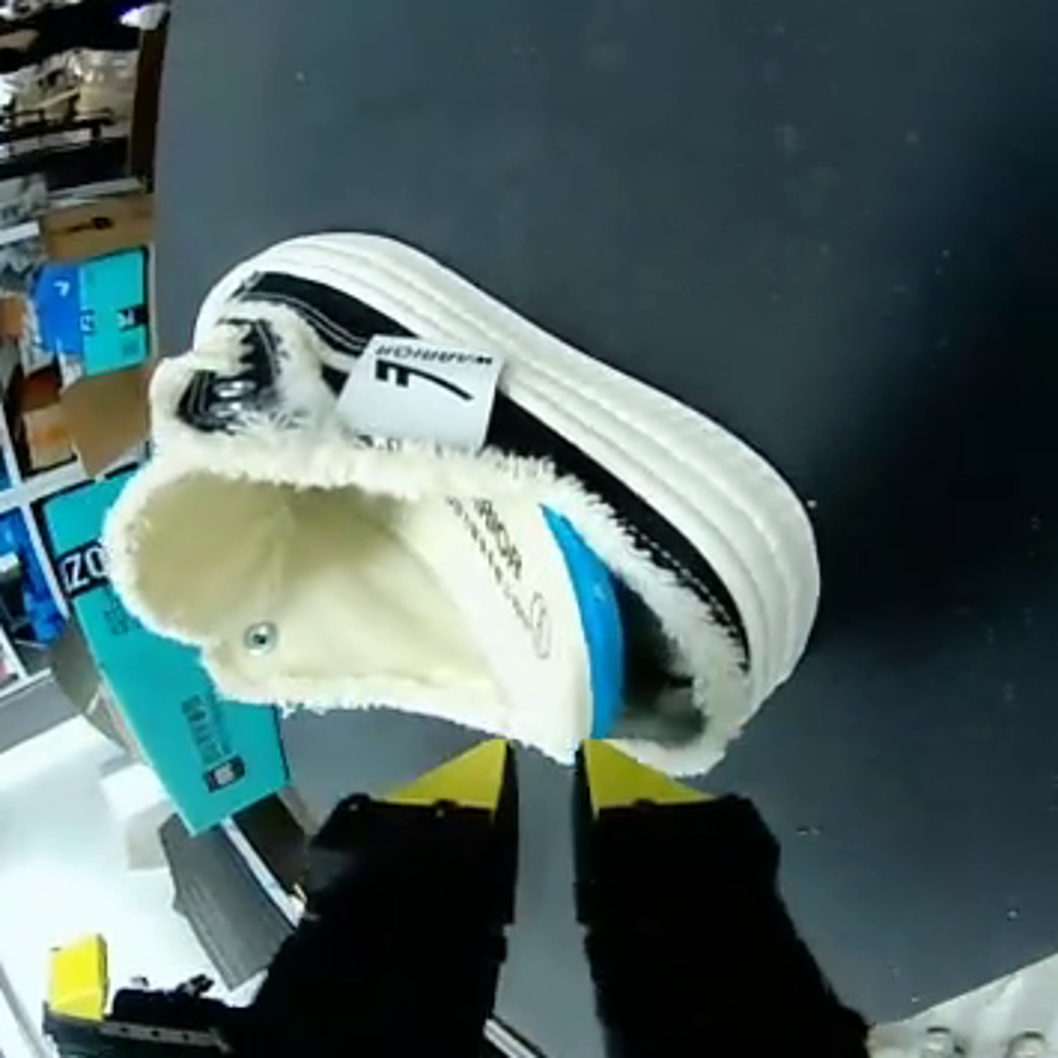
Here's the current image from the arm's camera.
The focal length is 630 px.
[request] In this gripper camera view, is the shoe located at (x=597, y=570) too wide to fit between fingers that open to 7.6 cm? Write 1 for yes and 0 for no.
[reply] 1
[request] The shoe is fixed in place; which horizontal direction should the white square label be shifted to reach it?
[reply] right
[request] Tell me whether the shoe needs to go down or up in the image to reach the white square label.
[reply] up
[request] In comparison to the white square label, how is the teal shoebox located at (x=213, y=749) placed relative to the camera: closer or farther?
[reply] farther
[request] In the image, should the white square label move up or down to reach the teal shoebox?
[reply] down
[request] From the camera's view, to reach the white square label, which way must the teal shoebox travel horizontally?
[reply] right
